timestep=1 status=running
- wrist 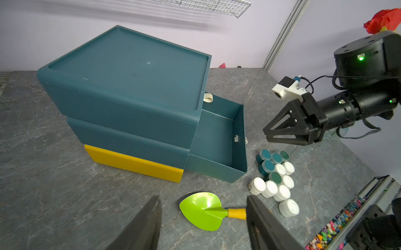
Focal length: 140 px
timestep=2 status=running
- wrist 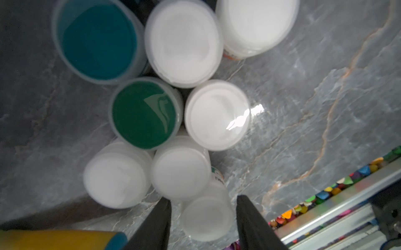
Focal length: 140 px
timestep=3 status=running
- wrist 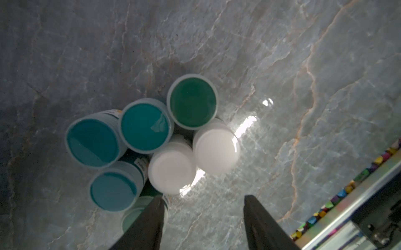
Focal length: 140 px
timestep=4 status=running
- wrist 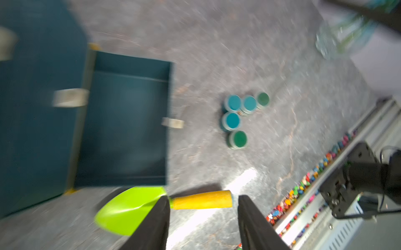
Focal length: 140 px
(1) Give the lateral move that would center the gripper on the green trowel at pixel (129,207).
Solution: 4.5 inches left
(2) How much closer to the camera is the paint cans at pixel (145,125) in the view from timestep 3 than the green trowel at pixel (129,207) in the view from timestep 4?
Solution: 5.4 inches
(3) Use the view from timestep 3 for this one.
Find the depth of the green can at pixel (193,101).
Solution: 3.5 inches
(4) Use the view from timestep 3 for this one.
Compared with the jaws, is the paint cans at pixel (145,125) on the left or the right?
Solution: Left
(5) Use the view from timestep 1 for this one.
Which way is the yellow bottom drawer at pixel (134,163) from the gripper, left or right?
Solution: Left
